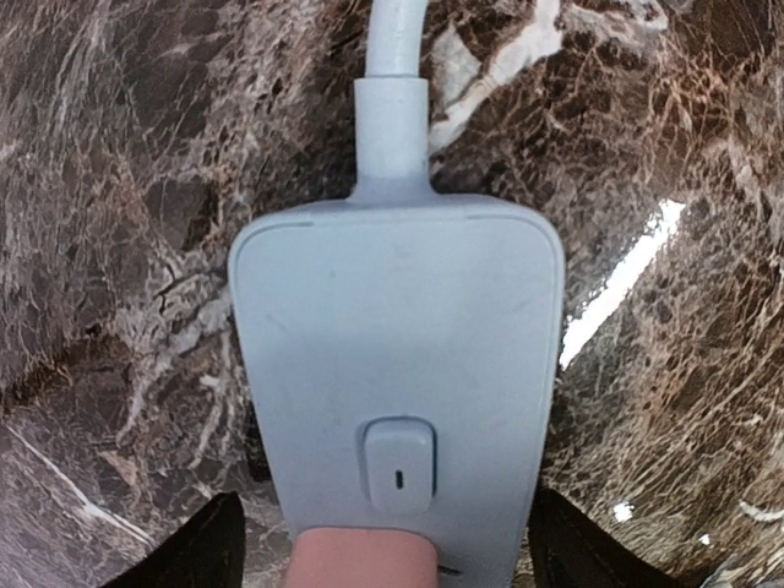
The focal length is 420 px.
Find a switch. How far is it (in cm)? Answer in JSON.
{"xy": [398, 444], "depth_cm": 5.7}
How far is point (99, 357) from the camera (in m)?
0.092
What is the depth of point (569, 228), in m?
0.073
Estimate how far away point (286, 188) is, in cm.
7.5
